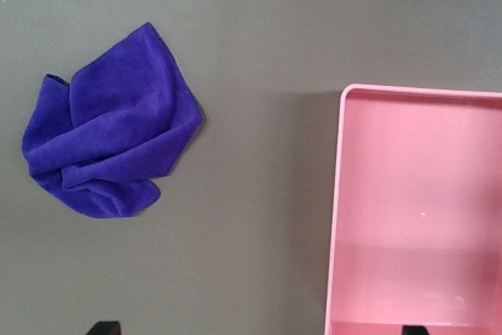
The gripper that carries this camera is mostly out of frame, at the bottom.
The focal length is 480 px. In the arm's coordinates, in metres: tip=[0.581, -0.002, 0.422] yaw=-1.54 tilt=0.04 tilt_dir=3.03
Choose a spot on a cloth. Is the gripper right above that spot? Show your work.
Cloth: pixel (111, 131)
Spot straight below the gripper: (287, 156)
Gap right in the image: about -0.202 m
Gap up in the image: about 0.036 m
Image right, in the arm's axes = (cos(yaw), sin(yaw)) = (cos(-1.54), sin(-1.54)) = (0.031, -1.000)
Image up, in the arm's axes = (-sin(yaw), cos(yaw)) = (1.000, 0.031)
Move = gap right * image right + gap up * image up = -0.202 * (0.031, -1.000) + 0.036 * (1.000, 0.031) = (0.030, 0.203) m
Target = tip + move = (0.581, -0.002) + (0.030, 0.203) = (0.611, 0.201) m
Length of the move = sqrt(0.030^2 + 0.203^2) = 0.205 m
Lined up (within 0.02 m)? 0.205 >= 0.02, so no
